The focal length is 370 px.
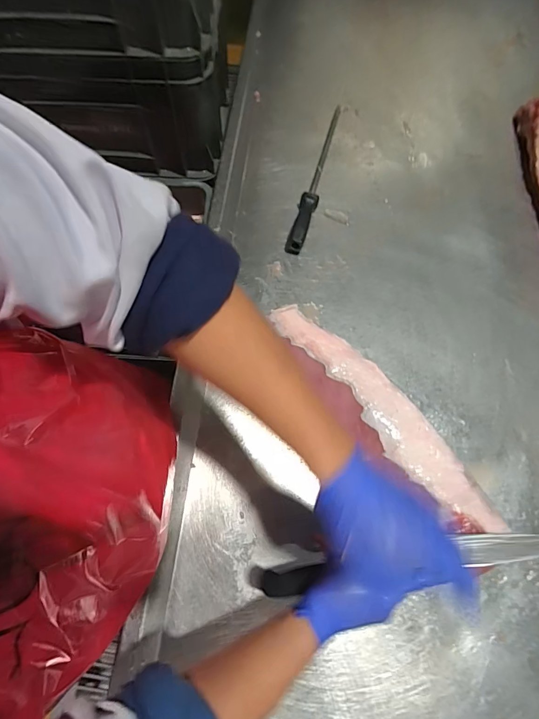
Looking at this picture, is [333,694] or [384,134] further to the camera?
[384,134]

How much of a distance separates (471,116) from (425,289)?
48.5cm

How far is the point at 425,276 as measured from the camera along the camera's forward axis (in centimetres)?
70.8

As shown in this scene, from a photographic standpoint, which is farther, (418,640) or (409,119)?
(409,119)

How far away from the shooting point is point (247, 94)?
870 millimetres

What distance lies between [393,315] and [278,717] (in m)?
0.62

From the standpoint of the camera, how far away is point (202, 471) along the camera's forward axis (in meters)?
0.55

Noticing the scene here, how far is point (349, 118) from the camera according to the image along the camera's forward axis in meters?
0.86

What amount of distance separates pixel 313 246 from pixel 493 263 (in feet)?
1.11

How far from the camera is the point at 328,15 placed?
986 millimetres

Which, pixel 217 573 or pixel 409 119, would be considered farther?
pixel 409 119

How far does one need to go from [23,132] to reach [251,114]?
0.78m

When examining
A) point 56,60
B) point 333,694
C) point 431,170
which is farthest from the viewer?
point 431,170

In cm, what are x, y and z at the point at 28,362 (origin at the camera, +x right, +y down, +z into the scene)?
(-18.0, 0.3, 25.9)

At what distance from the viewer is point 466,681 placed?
476 millimetres

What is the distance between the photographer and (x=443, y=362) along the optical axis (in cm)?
65.0

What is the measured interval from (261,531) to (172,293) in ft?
1.32

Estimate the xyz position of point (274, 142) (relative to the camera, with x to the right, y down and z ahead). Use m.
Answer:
(0.002, -0.469, 0.820)

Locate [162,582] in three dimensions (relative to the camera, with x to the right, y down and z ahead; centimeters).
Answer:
(-15.1, 30.8, 48.1)

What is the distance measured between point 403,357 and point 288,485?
0.30 meters

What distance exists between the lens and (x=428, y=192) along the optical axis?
79.0cm

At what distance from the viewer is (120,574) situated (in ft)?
1.18

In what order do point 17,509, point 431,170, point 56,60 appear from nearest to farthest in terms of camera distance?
point 17,509 < point 56,60 < point 431,170
